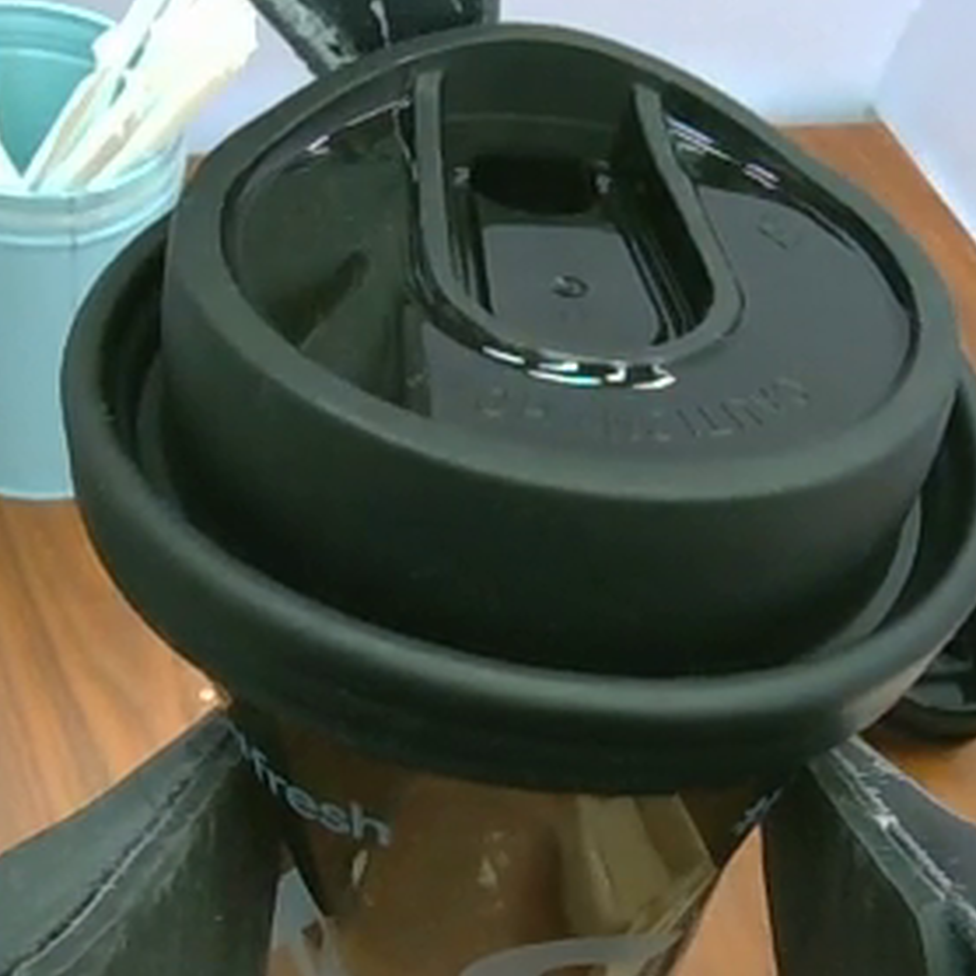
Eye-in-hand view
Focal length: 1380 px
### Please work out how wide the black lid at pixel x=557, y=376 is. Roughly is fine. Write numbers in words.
sixty-three millimetres

